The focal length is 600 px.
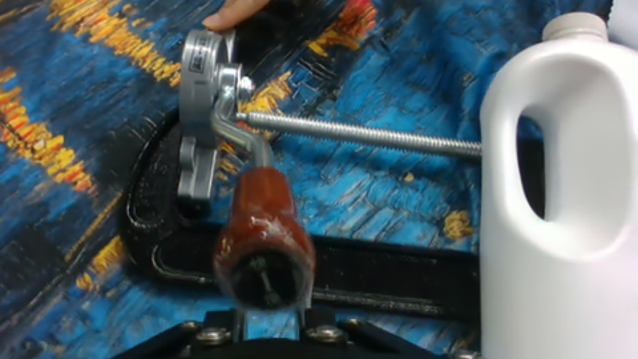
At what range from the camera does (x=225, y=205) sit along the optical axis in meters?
0.429

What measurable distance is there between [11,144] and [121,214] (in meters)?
0.104

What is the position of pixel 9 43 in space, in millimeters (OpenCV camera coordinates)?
(-251, -111, 471)

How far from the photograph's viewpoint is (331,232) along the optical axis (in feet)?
1.406

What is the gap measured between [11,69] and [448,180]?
35.2 cm

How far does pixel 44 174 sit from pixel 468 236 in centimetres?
30.9

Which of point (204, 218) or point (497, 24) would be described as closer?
point (204, 218)

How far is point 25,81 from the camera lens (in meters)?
0.458

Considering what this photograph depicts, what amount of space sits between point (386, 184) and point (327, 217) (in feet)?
0.171

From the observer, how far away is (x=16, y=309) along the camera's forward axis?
38.5 cm

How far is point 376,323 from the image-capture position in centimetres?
40.2

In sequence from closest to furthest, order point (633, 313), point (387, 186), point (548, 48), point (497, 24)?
1. point (633, 313)
2. point (548, 48)
3. point (387, 186)
4. point (497, 24)

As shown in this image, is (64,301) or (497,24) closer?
(64,301)

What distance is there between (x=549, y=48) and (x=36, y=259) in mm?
363

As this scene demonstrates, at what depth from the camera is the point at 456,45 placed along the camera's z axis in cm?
49.0

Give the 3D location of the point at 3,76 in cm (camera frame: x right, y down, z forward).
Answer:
(-24.9, -8.1, 45.7)

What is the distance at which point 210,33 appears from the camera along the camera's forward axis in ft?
1.309

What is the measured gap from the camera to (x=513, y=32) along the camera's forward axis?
0.520 meters

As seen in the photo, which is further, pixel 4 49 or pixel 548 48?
pixel 4 49

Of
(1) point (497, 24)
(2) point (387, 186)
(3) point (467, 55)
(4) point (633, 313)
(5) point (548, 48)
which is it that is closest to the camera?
(4) point (633, 313)

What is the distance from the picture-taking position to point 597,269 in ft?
1.077

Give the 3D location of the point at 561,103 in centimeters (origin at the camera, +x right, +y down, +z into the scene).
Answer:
(15.2, -4.8, 38.7)

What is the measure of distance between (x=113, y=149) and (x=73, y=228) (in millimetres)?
65
